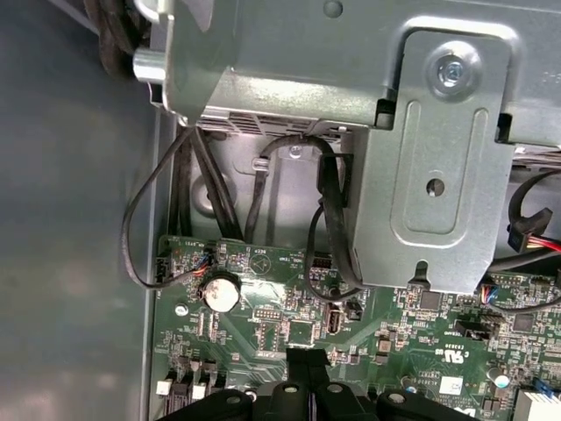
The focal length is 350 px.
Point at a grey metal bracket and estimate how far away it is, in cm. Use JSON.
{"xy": [431, 175], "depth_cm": 11.3}
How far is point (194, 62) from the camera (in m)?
0.07
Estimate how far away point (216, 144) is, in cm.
21.2
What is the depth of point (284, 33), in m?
0.11
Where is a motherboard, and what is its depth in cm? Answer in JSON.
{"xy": [415, 339], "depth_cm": 20.8}
